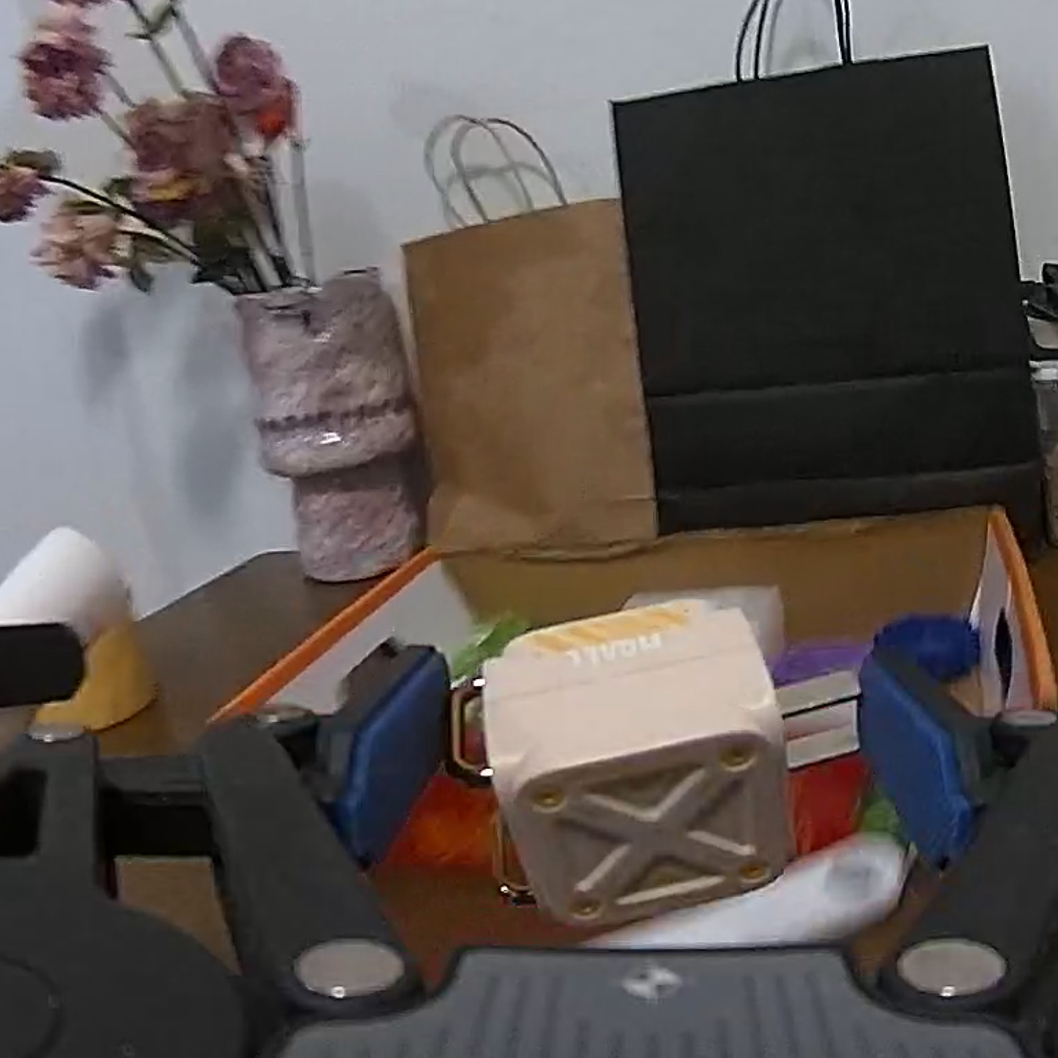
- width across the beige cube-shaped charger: 1.5 inches.
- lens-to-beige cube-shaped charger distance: 4.9 inches.
